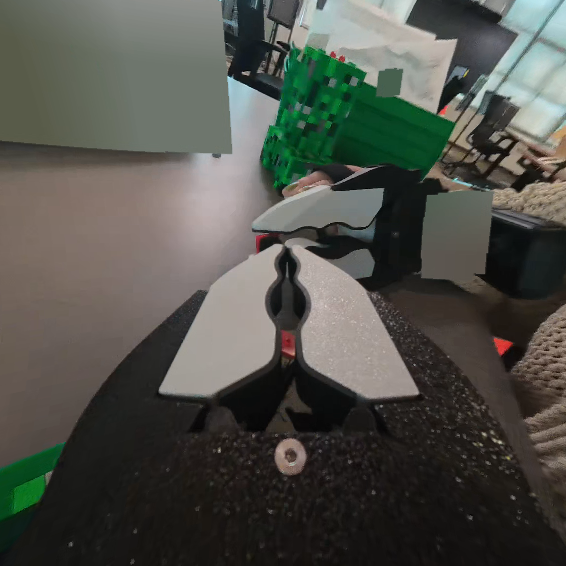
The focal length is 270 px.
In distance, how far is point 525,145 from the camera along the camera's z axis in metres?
3.157

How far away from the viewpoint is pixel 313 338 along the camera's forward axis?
79 mm

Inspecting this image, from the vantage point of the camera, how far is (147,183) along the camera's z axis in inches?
10.36

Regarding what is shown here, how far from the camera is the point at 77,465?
0.054 meters

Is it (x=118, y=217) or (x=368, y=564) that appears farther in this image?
(x=118, y=217)

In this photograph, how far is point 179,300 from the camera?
0.622 ft

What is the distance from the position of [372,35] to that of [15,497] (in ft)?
2.106

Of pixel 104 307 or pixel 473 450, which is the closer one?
pixel 473 450

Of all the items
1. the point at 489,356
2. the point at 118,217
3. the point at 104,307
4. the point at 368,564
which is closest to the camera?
the point at 368,564

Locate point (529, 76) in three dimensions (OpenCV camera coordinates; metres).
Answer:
(4.256, -3.574, 4.423)

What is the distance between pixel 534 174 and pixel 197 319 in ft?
14.160

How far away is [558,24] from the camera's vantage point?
13.061 feet

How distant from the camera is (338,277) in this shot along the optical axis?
0.103 meters

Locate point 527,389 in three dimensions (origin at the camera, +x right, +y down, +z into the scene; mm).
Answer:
(206, 88, 232)

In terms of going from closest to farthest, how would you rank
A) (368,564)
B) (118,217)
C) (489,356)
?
1. (368,564)
2. (118,217)
3. (489,356)

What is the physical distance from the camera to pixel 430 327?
0.850 feet

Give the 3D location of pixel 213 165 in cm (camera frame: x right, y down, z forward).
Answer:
(-8.6, -14.7, 33.2)

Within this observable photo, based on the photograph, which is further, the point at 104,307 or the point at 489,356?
the point at 489,356

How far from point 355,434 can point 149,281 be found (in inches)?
6.94

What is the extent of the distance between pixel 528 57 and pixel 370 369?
705.1 centimetres

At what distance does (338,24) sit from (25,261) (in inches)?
21.74

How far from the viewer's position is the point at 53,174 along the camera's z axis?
229 mm

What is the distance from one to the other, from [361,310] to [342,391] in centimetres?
3.0
